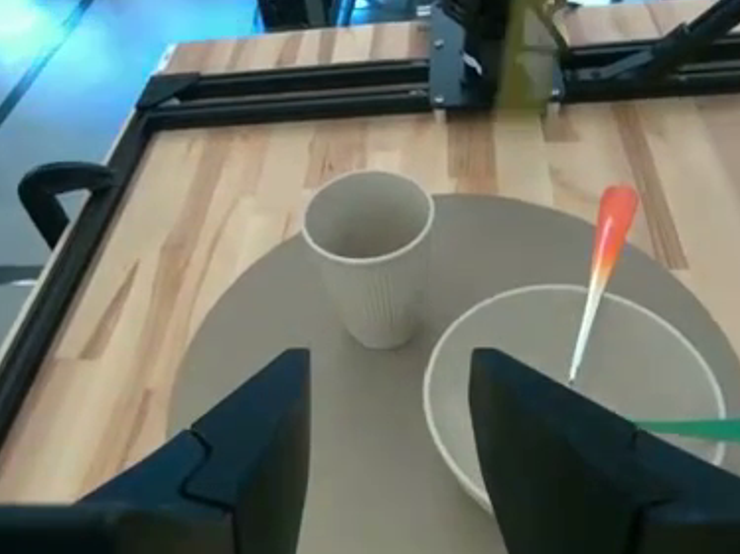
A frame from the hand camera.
**Question:** I want to know how far the spot at (737, 156) is from the camera.
**Answer:** 21.9 inches

**Question:** Is the spot at (567, 225) farther from the camera than the spot at (156, 50), or is it the other way around?
**Answer:** the spot at (156, 50)

**Question:** Figure out whether the spot at (348, 288) or the spot at (413, 117) is nearer the camera.
**Answer:** the spot at (348, 288)

